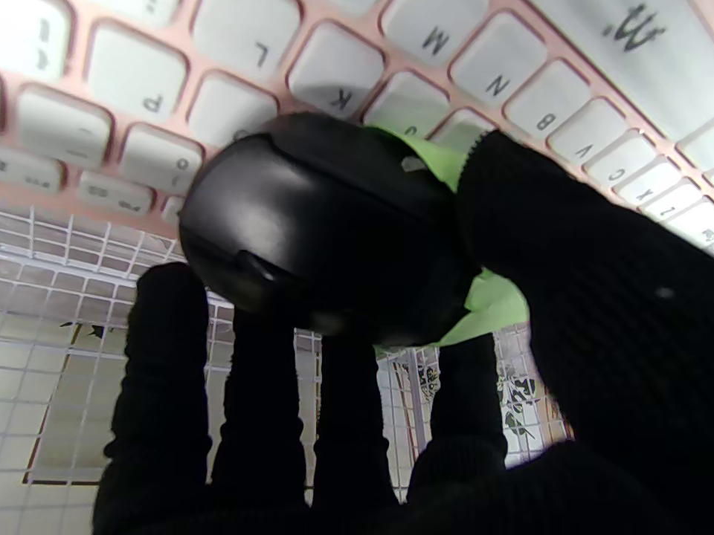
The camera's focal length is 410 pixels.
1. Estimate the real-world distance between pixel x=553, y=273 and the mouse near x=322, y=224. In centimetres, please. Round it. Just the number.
5
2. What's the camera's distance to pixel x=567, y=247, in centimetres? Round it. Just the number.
6
